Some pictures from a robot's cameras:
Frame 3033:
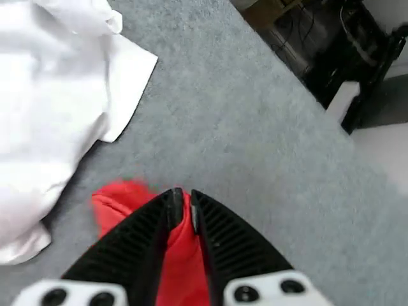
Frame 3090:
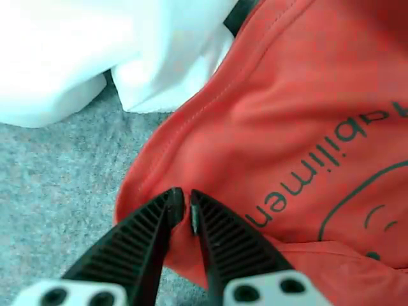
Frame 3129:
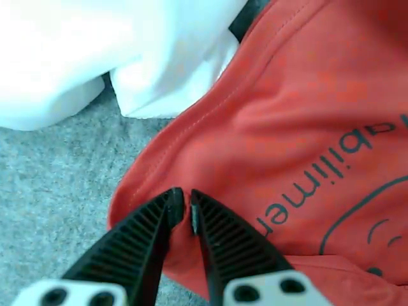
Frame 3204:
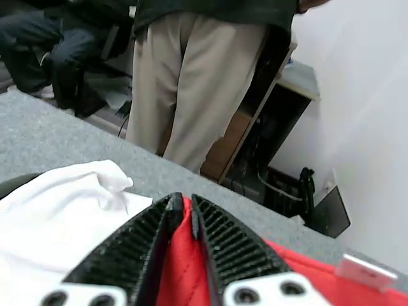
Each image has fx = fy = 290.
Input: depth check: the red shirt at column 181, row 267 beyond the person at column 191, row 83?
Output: No
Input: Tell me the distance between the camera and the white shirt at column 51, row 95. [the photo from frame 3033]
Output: 0.253 m
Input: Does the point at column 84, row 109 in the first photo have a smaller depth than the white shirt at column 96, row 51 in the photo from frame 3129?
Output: No
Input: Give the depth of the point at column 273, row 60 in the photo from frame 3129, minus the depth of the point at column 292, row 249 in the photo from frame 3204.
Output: -0.422 m
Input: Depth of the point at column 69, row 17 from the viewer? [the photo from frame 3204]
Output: 1.347 m
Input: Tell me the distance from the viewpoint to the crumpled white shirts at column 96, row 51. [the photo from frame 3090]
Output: 0.113 m
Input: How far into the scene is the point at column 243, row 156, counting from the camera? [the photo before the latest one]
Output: 0.146 m
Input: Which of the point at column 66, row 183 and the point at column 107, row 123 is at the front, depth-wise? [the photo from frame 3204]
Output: The point at column 66, row 183
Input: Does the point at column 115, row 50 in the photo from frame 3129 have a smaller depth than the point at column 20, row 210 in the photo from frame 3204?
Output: Yes
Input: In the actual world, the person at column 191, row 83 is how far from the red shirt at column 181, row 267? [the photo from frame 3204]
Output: 0.673 m
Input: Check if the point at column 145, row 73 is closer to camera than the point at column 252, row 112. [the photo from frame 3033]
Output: Yes
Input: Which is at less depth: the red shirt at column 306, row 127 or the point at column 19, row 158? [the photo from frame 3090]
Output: The red shirt at column 306, row 127
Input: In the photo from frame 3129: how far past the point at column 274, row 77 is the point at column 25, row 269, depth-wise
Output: 0.042 m
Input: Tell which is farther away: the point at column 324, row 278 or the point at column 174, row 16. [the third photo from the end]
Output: The point at column 324, row 278
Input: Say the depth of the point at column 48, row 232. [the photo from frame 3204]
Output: 0.413 m
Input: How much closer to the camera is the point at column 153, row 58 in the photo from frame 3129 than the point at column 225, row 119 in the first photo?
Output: 0.255 m
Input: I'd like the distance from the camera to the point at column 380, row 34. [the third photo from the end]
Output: 0.133 m
